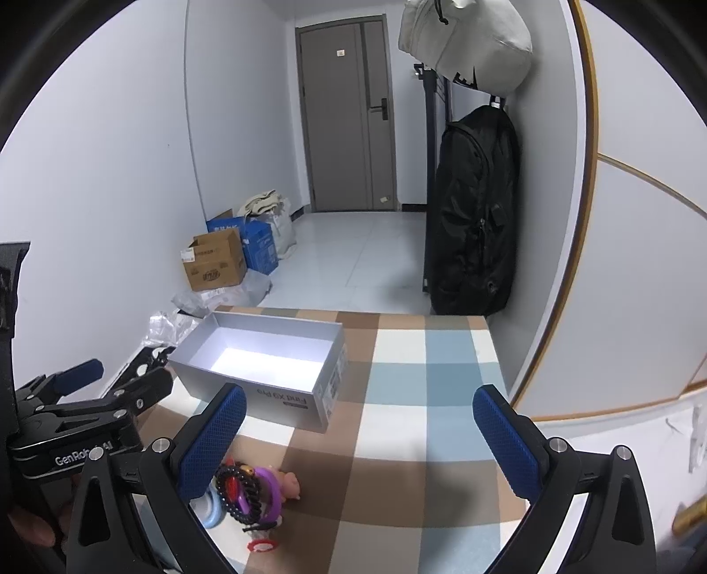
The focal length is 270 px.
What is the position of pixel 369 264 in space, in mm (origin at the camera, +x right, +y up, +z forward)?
(43, 240, 1514)

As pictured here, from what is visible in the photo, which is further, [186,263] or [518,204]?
[186,263]

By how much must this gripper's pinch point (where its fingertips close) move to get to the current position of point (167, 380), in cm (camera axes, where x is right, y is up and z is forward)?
(-12.1, -0.9, 0.3)

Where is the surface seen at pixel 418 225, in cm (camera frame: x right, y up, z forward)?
(45.0, 64.0, 205.1)

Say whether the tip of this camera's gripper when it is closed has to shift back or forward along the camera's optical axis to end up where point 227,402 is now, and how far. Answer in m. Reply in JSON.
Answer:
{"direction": "back", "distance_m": 0.042}

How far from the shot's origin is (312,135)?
2.132 meters

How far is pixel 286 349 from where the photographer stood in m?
0.320

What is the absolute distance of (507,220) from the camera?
415mm

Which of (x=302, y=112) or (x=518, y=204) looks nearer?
(x=518, y=204)

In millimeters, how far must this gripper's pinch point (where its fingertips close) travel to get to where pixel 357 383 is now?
170

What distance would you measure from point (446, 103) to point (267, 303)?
54.09 inches

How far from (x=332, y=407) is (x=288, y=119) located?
2534 mm

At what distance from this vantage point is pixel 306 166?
7.533 feet

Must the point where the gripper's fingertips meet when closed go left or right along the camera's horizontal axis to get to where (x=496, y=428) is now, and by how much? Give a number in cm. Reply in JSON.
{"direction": "right", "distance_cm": 4.6}

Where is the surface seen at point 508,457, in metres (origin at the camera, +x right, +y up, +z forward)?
(0.048, -0.049, 0.069)

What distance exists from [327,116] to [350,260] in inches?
60.56

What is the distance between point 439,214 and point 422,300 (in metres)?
0.729

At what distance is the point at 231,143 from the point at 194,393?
1637mm

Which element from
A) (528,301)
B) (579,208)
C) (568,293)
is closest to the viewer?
(579,208)

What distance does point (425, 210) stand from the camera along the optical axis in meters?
2.371

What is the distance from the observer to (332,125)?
2.055 metres

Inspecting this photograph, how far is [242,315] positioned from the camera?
30.8cm

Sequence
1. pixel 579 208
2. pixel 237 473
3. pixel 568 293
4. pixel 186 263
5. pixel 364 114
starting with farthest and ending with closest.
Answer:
pixel 364 114, pixel 186 263, pixel 568 293, pixel 579 208, pixel 237 473

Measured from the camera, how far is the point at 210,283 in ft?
3.620

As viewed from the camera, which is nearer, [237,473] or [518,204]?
[237,473]

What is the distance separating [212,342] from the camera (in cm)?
31.8

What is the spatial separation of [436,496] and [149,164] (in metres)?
1.372
